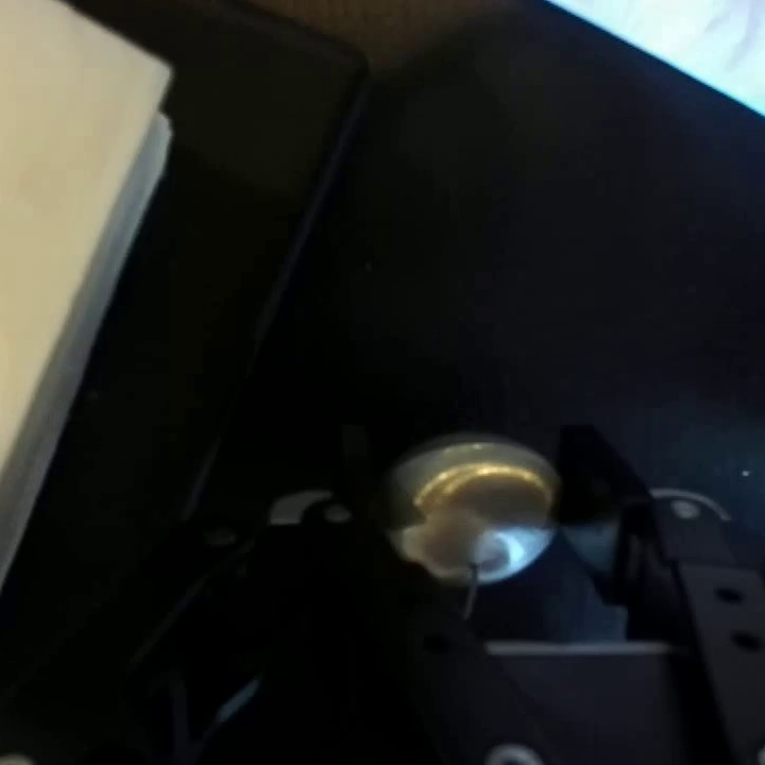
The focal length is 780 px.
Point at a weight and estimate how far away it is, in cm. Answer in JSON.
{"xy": [482, 514], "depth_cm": 15.0}
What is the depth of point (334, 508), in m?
0.13
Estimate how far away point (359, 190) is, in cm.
18.4
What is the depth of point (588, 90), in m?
0.18
